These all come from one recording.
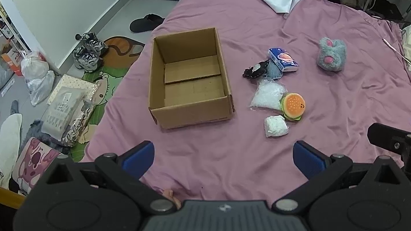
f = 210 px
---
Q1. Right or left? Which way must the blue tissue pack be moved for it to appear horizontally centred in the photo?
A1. left

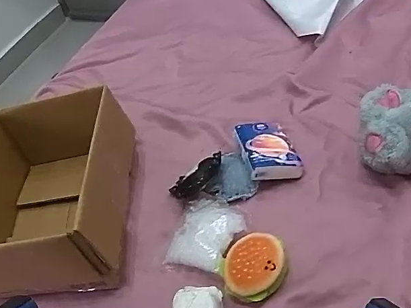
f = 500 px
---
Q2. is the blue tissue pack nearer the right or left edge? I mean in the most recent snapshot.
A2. right

